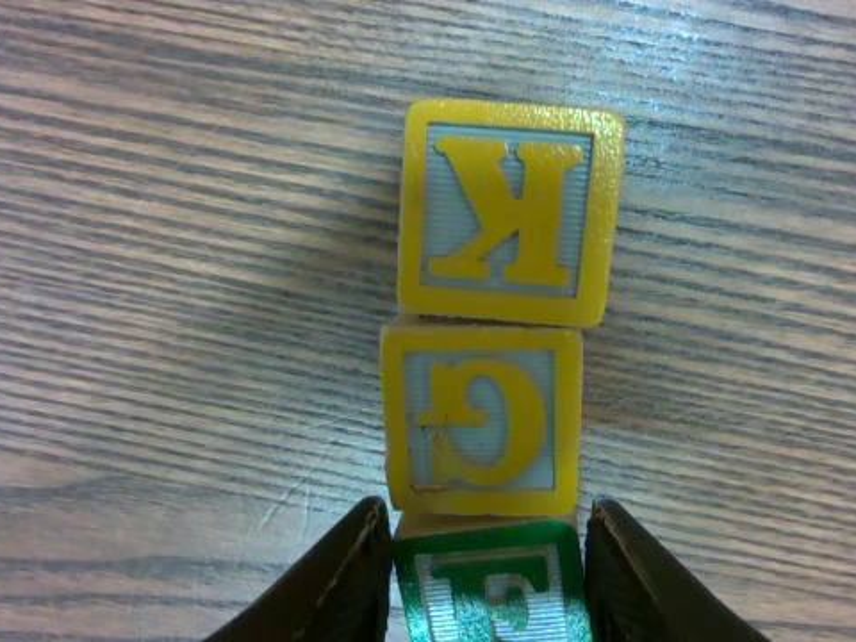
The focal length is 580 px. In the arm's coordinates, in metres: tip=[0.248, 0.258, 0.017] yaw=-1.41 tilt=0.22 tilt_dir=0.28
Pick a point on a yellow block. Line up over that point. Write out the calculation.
Yellow block: pixel (480, 380)
Where the gripper would land: (484, 531)
Offset right in the picture ~ -0.001 m
Offset up in the picture ~ 0.026 m
Picture right, in the arm's axes = (cos(yaw), sin(yaw)) = (cos(-1.41), sin(-1.41)) = (0.160, -0.987)
Picture up, in the arm's axes = (-sin(yaw), cos(yaw)) = (0.987, 0.160)
Move = offset right * picture right + offset up * picture up = -0.001 * (0.160, -0.987) + 0.026 * (0.987, 0.160) = (0.026, 0.005) m
New position = tip + move = (0.248, 0.258) + (0.026, 0.005) = (0.274, 0.263) m
Length of the move = sqrt(0.026**2 + 0.005**2) = 0.026 m
Lined up to begin with (within 0.02 m)? 0.026 >= 0.02, so no
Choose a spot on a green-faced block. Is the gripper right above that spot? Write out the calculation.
Green-faced block: pixel (487, 576)
Where the gripper would land: (484, 531)
Offset right in the picture ~ 0.001 m
Offset up in the picture ~ -0.003 m
Picture right, in the arm's axes = (cos(yaw), sin(yaw)) = (cos(-1.41), sin(-1.41)) = (0.160, -0.987)
Picture up, in the arm's axes = (-sin(yaw), cos(yaw)) = (0.987, 0.160)
Move = offset right * picture right + offset up * picture up = 0.001 * (0.160, -0.987) + (-0.003) * (0.987, 0.160) = (-0.003, -0.001) m
New position = tip + move = (0.248, 0.258) + (-0.003, -0.001) = (0.245, 0.257) m
Length of the move = sqrt((-0.003)**2 + (-0.001)**2) = 0.003 m
Lined up (within 0.02 m)? 0.003 < 0.02, so yes
